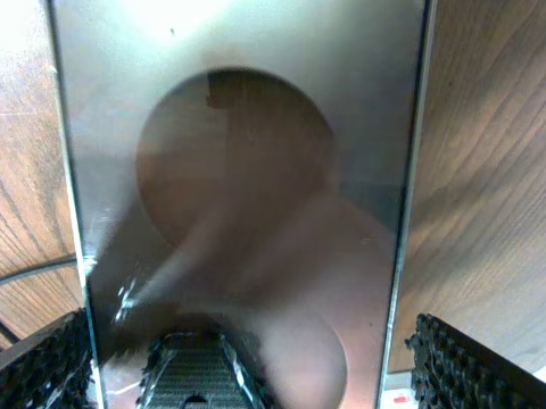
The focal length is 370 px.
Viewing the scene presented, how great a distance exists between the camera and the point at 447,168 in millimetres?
241

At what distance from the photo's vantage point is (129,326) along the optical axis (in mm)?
92

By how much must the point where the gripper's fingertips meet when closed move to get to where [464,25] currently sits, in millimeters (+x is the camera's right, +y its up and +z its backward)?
(91, 116, -75)

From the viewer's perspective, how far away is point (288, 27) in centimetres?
7.1

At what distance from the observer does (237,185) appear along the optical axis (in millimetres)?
81

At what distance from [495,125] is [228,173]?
19.9 centimetres

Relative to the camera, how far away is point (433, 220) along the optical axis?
28.2cm

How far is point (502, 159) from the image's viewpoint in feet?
0.786

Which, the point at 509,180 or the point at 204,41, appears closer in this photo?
the point at 204,41

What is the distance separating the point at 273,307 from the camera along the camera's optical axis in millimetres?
92

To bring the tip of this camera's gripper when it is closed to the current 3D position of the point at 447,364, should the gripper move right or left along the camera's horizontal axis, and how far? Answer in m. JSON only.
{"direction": "right", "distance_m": 0.041}

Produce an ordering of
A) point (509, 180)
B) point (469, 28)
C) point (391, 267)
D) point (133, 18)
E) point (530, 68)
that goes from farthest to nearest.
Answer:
point (509, 180) → point (530, 68) → point (469, 28) → point (391, 267) → point (133, 18)

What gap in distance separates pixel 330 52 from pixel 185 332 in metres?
0.073

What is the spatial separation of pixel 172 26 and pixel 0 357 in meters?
0.069

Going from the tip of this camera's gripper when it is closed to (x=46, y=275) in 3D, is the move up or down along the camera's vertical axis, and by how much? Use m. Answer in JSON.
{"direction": "down", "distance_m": 0.021}

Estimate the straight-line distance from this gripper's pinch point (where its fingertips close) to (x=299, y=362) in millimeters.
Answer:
13

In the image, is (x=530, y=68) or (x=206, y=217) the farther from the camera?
(x=530, y=68)

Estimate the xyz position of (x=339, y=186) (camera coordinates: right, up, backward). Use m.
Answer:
(0.015, 0.004, -0.082)

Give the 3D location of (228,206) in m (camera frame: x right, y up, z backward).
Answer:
(-0.010, 0.000, -0.083)

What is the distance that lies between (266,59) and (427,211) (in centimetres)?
23.2

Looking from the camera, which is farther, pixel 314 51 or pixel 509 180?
pixel 509 180

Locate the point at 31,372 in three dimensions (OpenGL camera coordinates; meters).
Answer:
(-0.044, -0.031, -0.066)

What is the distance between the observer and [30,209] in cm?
22.4

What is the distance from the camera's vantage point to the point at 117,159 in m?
0.079

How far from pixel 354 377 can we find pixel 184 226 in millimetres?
61

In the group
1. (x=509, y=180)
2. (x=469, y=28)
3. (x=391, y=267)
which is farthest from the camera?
(x=509, y=180)

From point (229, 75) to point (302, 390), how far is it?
0.083 meters
